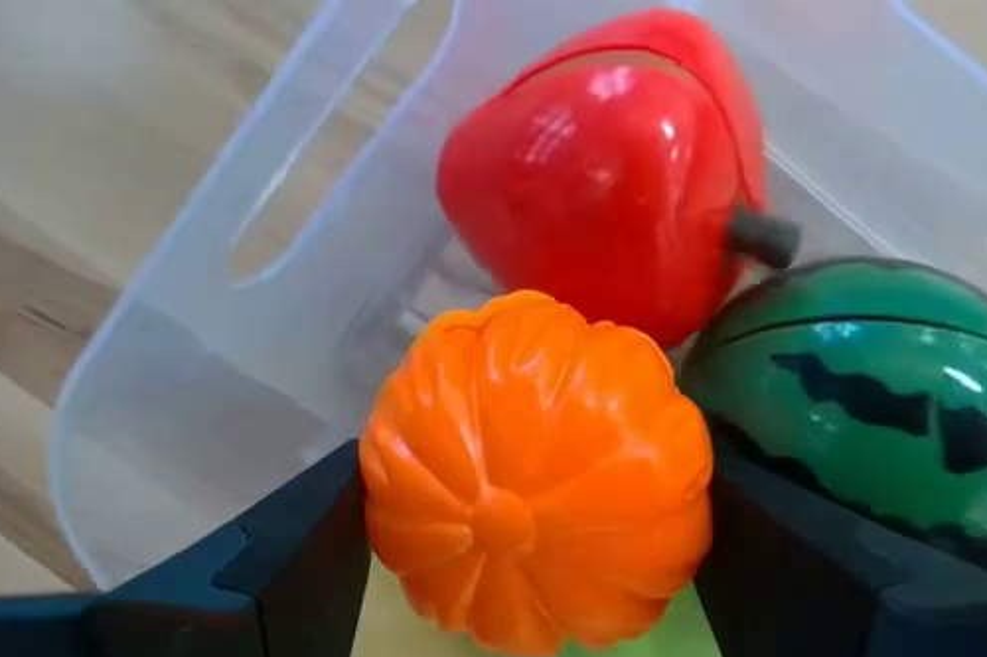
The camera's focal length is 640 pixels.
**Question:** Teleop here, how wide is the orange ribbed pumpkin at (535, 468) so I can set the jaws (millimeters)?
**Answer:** 48 mm.

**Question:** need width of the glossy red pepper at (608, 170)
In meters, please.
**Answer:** 0.053 m.

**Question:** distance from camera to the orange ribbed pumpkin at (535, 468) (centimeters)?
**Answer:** 8.0 cm.

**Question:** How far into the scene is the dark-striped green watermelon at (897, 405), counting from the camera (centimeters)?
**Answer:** 8.5 cm.

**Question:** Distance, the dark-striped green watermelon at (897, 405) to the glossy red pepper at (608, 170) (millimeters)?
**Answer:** 52 mm.

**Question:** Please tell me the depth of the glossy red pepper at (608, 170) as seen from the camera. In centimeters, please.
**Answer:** 9.9 cm.

